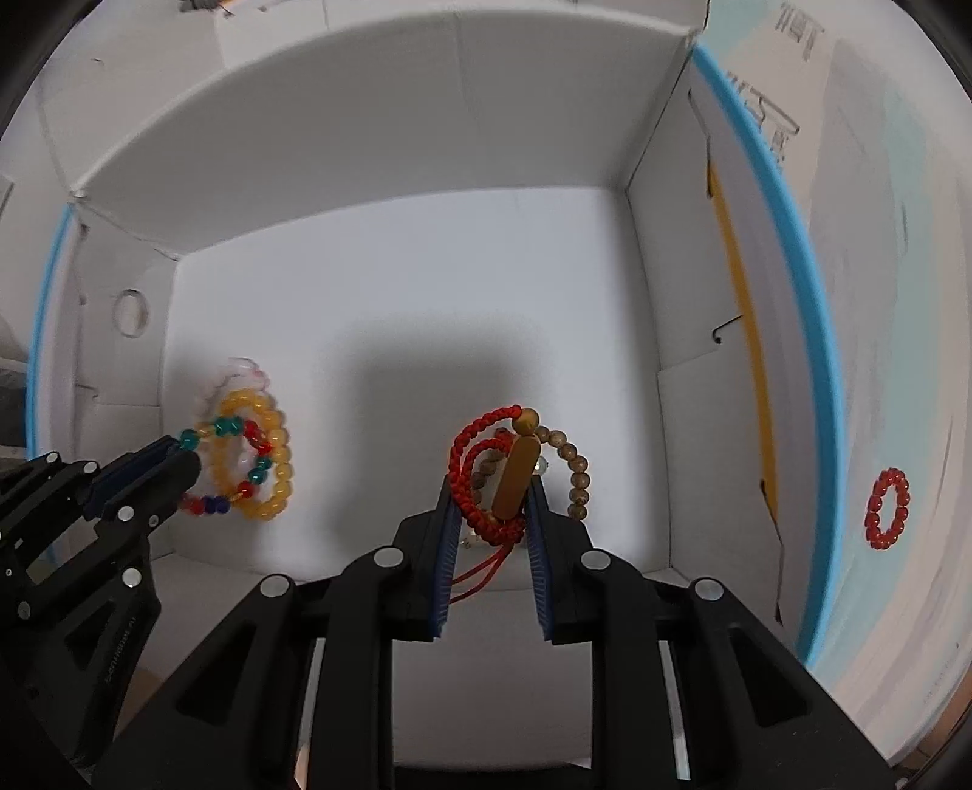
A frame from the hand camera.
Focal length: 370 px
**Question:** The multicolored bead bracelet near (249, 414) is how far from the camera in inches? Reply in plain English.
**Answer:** The distance between the lens and the multicolored bead bracelet near (249, 414) is 6.7 inches.

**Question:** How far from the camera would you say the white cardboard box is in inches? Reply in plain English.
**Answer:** The z-distance from the camera to the white cardboard box is 7.5 inches.

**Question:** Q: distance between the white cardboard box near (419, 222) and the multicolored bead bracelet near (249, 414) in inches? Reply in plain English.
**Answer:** The straight-line distance between the white cardboard box near (419, 222) and the multicolored bead bracelet near (249, 414) is 5.6 inches.

